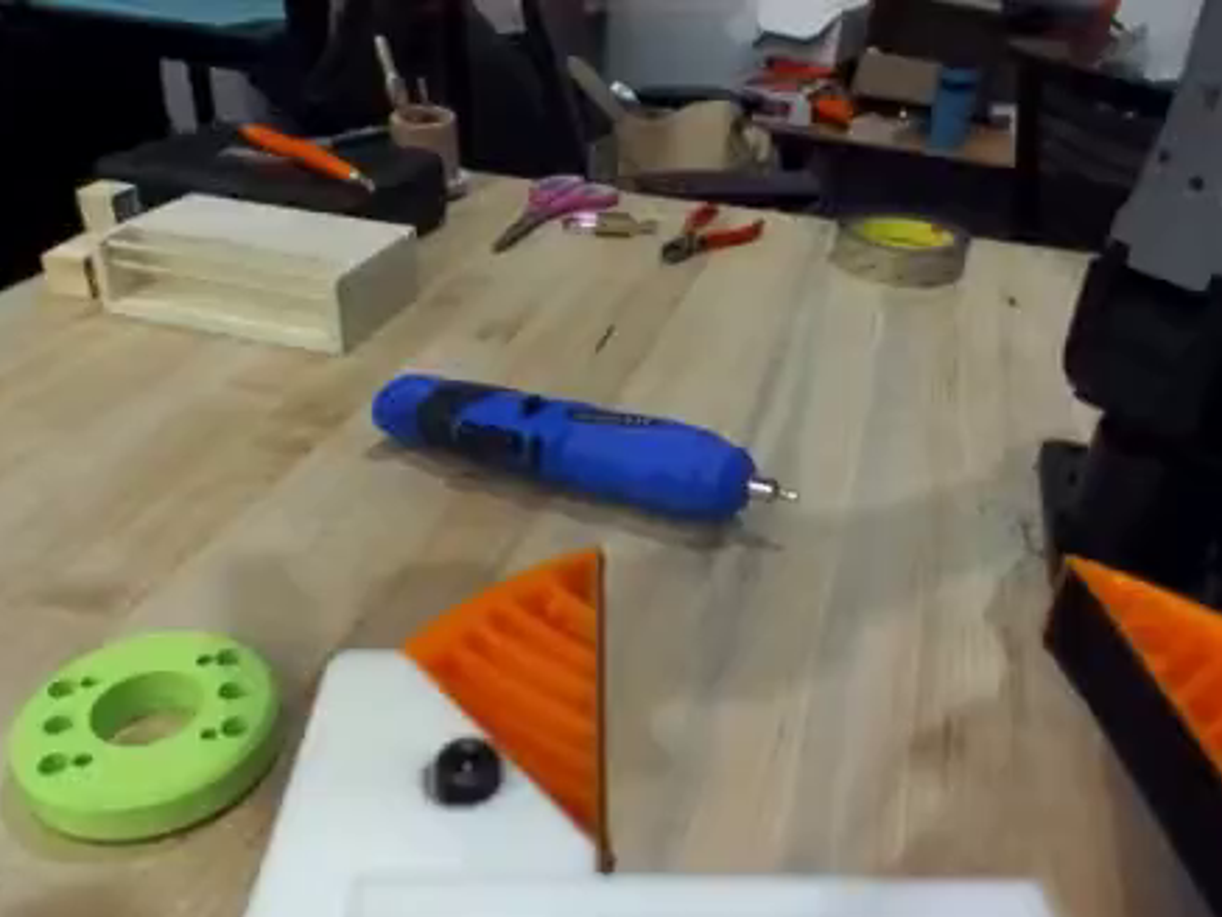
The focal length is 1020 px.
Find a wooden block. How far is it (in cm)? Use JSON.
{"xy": [107, 197], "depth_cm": 72.4}
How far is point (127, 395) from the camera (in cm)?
59.5
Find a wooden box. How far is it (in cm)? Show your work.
Pixel: (295, 278)
Edge pixels: (101, 245), (413, 297)
Size in pixels = √((413 - 101)² + (297 - 245)²) = 316 px
Physical size ≈ 20.7 cm
Depth = focal length × physical size / size in pixels = 1020 × 20.7 / 316 = 66.8 cm
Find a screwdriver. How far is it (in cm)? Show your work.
Pixel: (655, 462)
Edge pixels: (574, 491), (596, 407)
Size in pixels = √((596 - 574)² + (491 - 407)²) = 87 px
Physical size ≈ 4.3 cm
Depth = focal length × physical size / size in pixels = 1020 × 4.3 / 87 = 50.4 cm
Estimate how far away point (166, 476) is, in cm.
52.3
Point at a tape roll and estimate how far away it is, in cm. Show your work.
Pixel: (896, 250)
Edge pixels: (834, 251), (966, 251)
Size in pixels = 966 - 834 = 132 px
Physical size ≈ 10.2 cm
Depth = focal length × physical size / size in pixels = 1020 × 10.2 / 132 = 78.8 cm
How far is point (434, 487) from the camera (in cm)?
52.6
